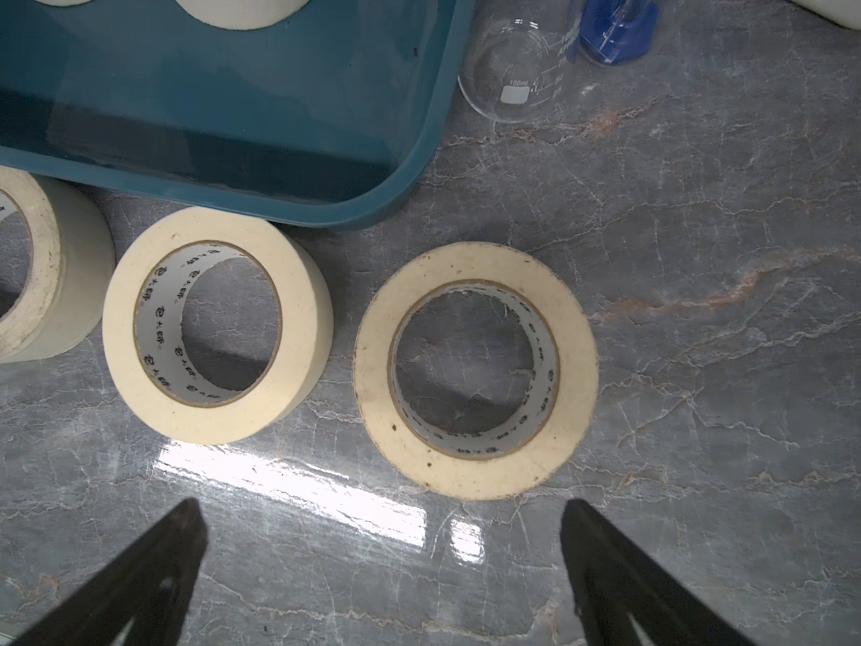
Operator: Before grasping the carried roll at column 200, row 413, does the gripper need to go left?
Robot: yes
Operator: In the direction the gripper is pointing, how far off is the carried roll at column 200, row 413? (in mm) A rough figure will do.
Robot: roughly 82 millimeters
